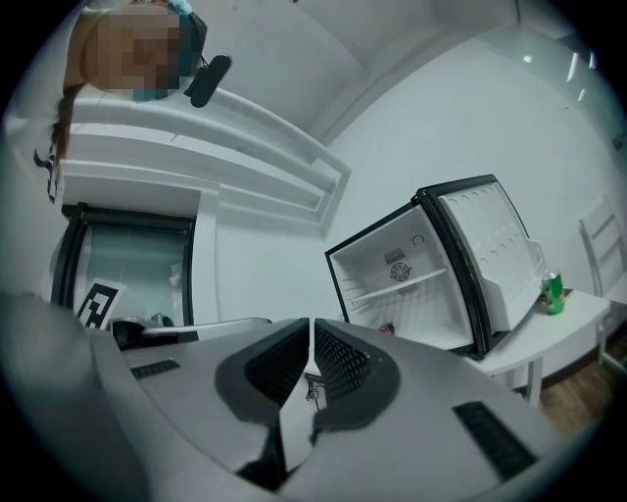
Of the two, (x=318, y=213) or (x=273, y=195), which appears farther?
(x=318, y=213)

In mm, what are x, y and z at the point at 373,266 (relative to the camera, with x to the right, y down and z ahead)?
(281, 89, 662)

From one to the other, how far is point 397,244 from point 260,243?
31.33 inches

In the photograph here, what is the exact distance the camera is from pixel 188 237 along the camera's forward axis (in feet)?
2.692

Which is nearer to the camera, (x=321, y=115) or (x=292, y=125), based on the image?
(x=292, y=125)

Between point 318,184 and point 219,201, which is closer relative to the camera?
point 219,201

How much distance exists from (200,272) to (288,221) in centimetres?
77.0

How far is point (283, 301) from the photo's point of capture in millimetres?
850

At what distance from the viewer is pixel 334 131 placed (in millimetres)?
1392

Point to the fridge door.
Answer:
[496, 251]

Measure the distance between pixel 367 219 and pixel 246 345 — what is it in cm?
108.9

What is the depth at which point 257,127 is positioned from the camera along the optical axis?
1208mm

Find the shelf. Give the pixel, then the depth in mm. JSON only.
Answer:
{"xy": [422, 277], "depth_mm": 371}

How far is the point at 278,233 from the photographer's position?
1072mm

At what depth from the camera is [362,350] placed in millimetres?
61

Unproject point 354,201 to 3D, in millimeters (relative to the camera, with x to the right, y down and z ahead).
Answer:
(325, -374, 1145)

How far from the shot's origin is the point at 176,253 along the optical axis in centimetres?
75.4

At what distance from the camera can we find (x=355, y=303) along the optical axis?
560mm

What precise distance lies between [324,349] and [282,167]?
3.830 ft
